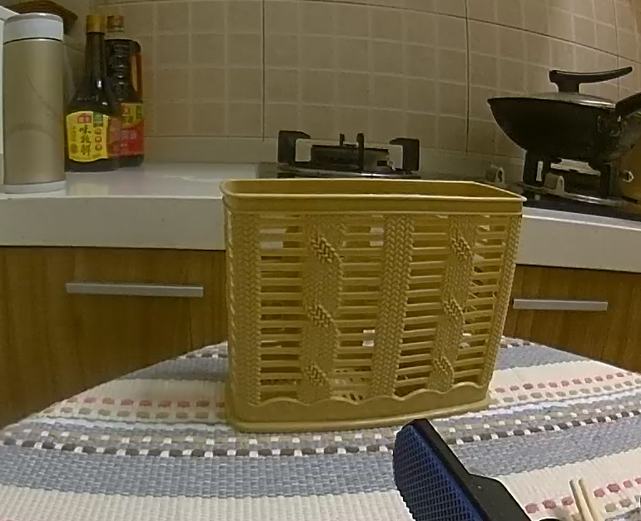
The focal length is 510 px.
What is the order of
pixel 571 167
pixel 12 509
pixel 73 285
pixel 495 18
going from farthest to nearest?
pixel 495 18, pixel 571 167, pixel 73 285, pixel 12 509

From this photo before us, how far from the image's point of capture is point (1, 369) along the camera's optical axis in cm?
50.2

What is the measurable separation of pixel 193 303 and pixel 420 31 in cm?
83.8

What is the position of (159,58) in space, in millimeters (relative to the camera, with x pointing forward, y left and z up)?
(975, 316, 428)

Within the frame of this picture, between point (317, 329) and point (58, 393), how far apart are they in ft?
1.268

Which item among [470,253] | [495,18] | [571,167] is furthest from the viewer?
[495,18]

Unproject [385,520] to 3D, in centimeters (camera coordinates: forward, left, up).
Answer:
(23.5, -3.9, -12.8)

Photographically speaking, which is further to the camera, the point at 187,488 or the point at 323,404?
the point at 323,404

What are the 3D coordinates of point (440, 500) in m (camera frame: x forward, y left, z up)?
(0.090, -0.025, -0.045)

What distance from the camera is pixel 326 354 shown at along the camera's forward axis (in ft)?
0.975

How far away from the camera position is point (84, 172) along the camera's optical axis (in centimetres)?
74.9

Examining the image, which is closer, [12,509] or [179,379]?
[12,509]

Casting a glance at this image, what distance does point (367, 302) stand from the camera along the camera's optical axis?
0.292 metres

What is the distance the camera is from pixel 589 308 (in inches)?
21.88

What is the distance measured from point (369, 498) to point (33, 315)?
0.417 m

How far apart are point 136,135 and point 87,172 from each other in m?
0.156

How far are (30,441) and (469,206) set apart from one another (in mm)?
297

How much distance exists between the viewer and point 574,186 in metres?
0.810

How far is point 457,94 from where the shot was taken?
1.069m

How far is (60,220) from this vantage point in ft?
1.495

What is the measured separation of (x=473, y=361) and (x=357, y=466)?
10.7cm

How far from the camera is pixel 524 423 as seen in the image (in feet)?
1.057

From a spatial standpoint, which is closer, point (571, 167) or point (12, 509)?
point (12, 509)
